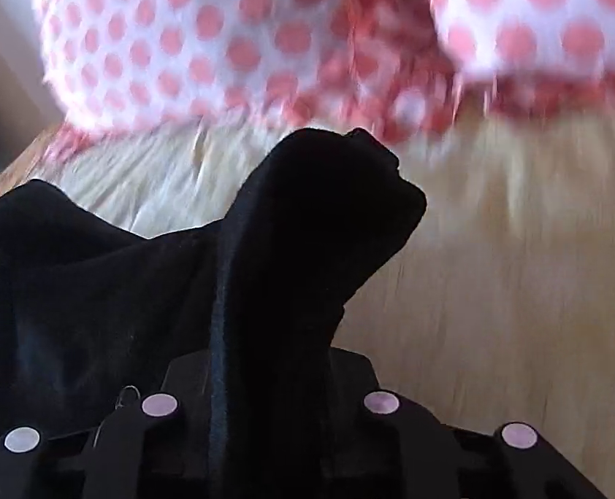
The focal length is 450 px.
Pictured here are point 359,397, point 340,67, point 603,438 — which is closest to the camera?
point 359,397

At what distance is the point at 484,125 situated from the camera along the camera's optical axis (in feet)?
0.85

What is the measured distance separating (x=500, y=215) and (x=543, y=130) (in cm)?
7.5

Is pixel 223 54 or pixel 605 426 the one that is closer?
pixel 605 426

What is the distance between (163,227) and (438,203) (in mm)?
193

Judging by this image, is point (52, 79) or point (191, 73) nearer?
point (191, 73)

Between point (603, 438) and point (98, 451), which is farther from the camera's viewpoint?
point (603, 438)

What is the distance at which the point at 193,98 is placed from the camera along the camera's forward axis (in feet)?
1.25

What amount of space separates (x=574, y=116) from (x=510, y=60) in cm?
5.4

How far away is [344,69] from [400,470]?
0.30m

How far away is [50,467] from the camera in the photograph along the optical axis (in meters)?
0.06

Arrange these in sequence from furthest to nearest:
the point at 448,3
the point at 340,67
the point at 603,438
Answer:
1. the point at 340,67
2. the point at 448,3
3. the point at 603,438

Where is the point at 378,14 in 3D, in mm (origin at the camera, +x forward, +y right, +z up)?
(305, 57, 176)

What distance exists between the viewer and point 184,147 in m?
0.39

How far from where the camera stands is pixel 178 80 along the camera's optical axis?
0.38 m

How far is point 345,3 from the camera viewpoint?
0.992 ft

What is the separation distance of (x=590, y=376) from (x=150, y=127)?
0.44 meters

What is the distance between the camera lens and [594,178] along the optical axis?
20.2 cm

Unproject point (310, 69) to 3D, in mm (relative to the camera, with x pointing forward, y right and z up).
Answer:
(326, 3, 137)

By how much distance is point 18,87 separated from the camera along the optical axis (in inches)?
28.66

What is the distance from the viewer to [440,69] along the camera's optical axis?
29.4cm

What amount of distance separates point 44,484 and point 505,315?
0.17m

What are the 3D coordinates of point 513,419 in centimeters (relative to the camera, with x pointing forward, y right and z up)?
(14.7, 7.7, -6.5)
